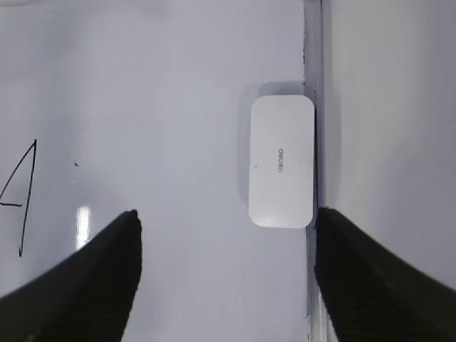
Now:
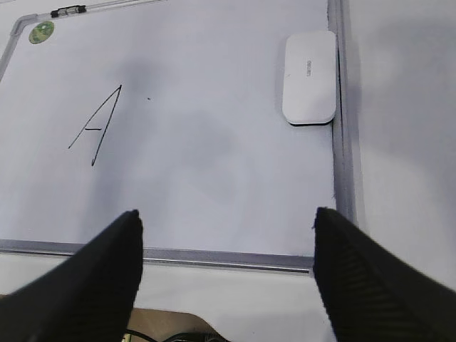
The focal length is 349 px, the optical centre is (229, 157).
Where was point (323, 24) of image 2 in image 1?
[299, 69]
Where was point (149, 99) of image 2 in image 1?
[76, 165]
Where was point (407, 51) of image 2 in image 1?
[398, 117]
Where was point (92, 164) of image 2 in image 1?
[20, 255]
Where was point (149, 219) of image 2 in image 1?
hidden
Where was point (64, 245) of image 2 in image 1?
out of view
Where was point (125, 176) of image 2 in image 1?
hidden
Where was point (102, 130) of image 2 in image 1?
[23, 206]
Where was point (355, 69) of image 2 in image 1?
[335, 137]
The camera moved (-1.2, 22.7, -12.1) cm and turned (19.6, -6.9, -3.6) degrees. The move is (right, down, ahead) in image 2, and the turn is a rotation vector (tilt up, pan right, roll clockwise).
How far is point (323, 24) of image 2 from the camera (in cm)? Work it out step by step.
Match in image 1: (299, 69)
Lens distortion: small
Without the rotation = (299, 69) rotated by (-19.6, 6.9, 3.6) degrees = (344, 195)
Shift in y = 195 - 24 = 171 px
Pixels from centre = 195 - 157 = 38 px
Depth = (focal length * move down - pixels from centre * move ahead) / shift = (349 * 22.7 - 38 * (-12.1)) / 171 = (7922.3 - (-459.8)) / 171 = 8382.1 / 171 = 49.0 cm
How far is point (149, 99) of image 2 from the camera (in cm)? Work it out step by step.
Match in image 1: (76, 165)
Lens distortion: small
Without the rotation = (76, 165) rotated by (-19.6, 6.9, 3.6) degrees = (112, 278)
Shift in y = 278 - 99 = 179 px
Pixels from centre = 278 - 157 = 121 px
Depth = (focal length * move down - pixels from centre * move ahead) / shift = (349 * 22.7 - 121 * (-12.1)) / 179 = (7922.3 - (-1464.1)) / 179 = 9386.4 / 179 = 52.4 cm
